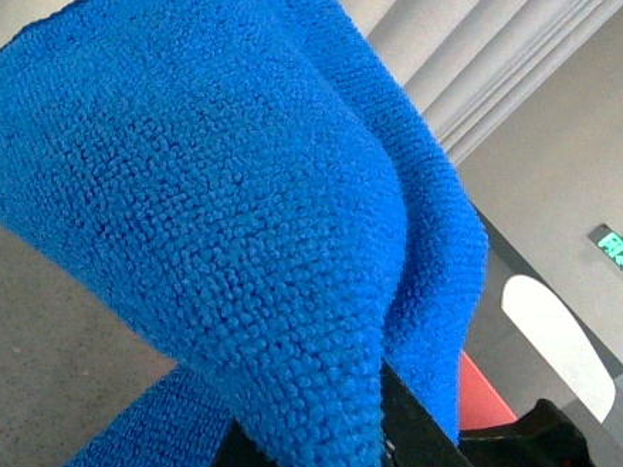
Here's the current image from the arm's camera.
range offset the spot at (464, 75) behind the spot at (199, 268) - 0.893 m.
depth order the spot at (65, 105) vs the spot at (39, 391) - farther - The spot at (39, 391).
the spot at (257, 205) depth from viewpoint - 0.080 m.
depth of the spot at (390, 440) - 0.072 m.
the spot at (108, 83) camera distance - 0.099 m.
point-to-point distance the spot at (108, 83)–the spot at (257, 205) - 0.042 m.
